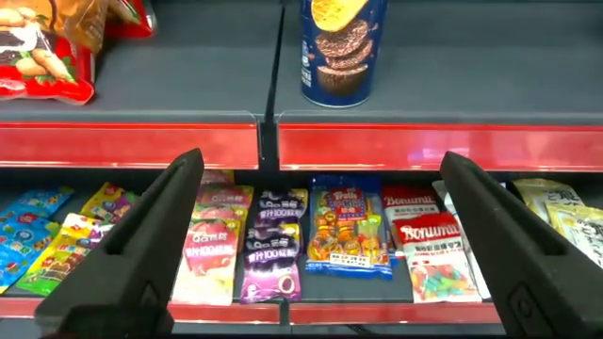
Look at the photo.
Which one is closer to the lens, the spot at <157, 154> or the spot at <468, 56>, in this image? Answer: The spot at <157, 154>.
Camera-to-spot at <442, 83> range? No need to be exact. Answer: 12 inches.
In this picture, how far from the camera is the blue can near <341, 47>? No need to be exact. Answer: 9 inches.
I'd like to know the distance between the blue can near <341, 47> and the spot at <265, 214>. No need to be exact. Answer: 19 inches.
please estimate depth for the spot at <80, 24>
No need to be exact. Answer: 12 inches.
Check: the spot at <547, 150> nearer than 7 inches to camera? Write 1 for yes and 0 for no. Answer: 0
